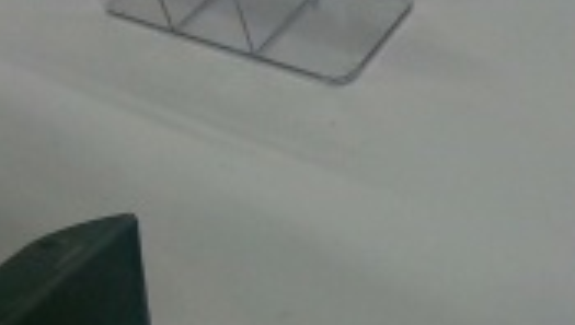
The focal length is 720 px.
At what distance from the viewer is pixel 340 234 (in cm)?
22.6

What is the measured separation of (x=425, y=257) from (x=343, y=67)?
9.0 centimetres

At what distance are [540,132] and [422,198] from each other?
4.9 cm

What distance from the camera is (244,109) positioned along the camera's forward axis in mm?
274

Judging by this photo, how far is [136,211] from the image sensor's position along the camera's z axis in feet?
0.820

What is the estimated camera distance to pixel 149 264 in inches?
9.21

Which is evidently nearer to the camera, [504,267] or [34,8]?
[504,267]

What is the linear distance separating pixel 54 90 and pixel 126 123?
0.133ft

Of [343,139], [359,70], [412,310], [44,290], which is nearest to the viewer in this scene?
[44,290]

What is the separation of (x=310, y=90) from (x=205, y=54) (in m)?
0.052

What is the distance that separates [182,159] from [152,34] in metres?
0.078

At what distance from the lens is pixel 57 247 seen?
0.083 metres

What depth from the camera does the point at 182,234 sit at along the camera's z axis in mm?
239

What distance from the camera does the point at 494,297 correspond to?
0.652 ft

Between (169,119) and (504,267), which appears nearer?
(504,267)

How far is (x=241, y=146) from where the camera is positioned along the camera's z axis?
0.856 ft

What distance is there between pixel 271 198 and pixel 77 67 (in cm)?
11.5

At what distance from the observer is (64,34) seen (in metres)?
0.327

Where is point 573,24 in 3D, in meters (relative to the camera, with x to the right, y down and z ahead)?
(0.113, -0.055, 0.271)

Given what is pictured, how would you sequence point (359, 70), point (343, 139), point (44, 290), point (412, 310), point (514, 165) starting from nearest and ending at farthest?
point (44, 290) < point (412, 310) < point (514, 165) < point (343, 139) < point (359, 70)

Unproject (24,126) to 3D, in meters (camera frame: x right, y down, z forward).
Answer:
(-0.096, -0.013, 0.291)

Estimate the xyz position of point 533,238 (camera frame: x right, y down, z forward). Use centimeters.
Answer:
(7.5, 2.3, 20.9)

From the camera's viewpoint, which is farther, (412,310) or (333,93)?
(333,93)
